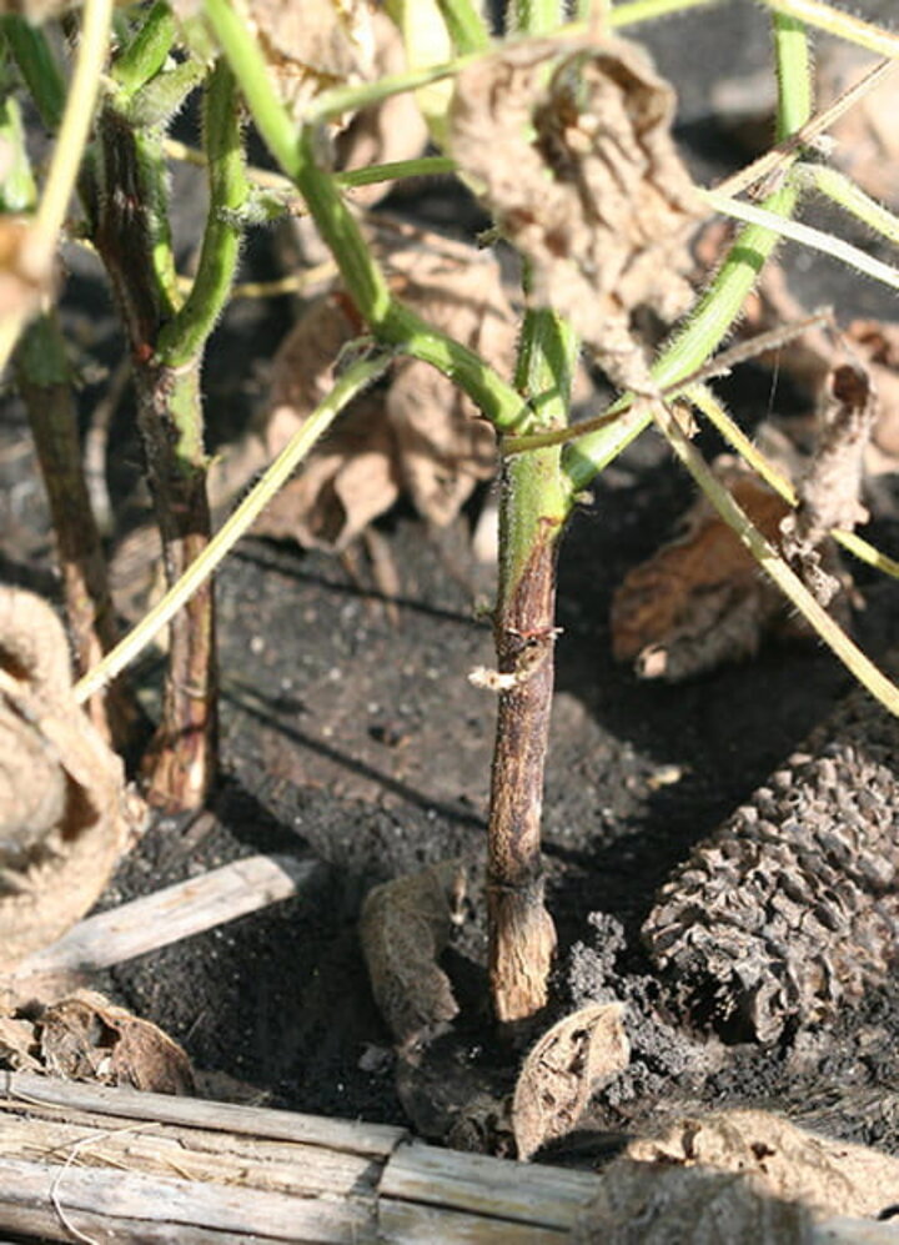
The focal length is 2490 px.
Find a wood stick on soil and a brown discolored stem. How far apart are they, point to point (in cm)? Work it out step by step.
Wood stick on soil: at (175, 913), depth ≈ 39.8 cm
Brown discolored stem: at (195, 623), depth ≈ 39.5 cm
Difference across the image ≈ 4.7 cm
Depth difference = 39.8 - 39.5 = 0.3 cm
Straight-line distance = √(difference across the image² + depth difference²) = √(4.7² + 0.3²) = 4.7 cm
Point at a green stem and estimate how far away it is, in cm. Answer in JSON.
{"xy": [235, 523], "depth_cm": 31.1}
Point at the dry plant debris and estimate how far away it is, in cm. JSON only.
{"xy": [581, 182], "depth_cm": 28.4}
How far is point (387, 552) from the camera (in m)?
0.479
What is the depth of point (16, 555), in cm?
49.0
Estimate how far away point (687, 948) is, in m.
0.362
